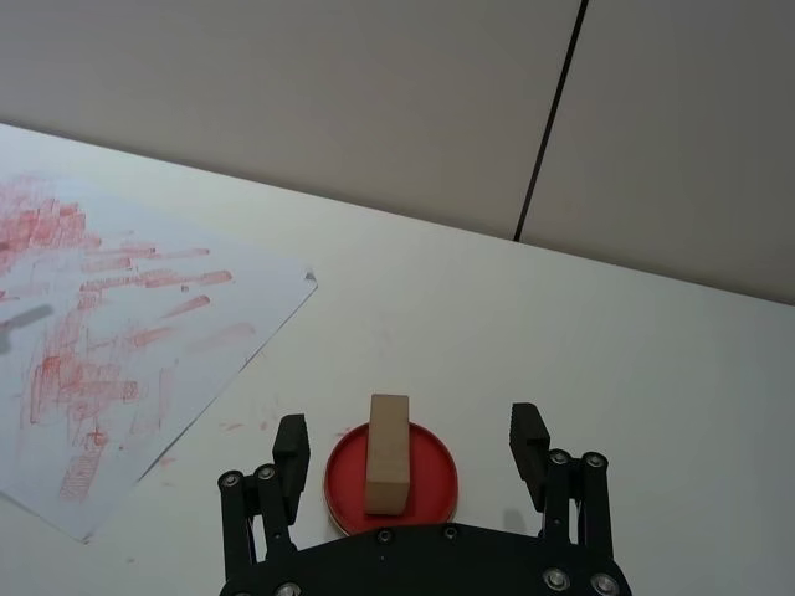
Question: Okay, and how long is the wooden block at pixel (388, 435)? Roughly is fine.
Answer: 2 in

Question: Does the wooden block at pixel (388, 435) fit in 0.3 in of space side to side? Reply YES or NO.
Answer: NO

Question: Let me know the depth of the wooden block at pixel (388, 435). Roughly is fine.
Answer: 9 in

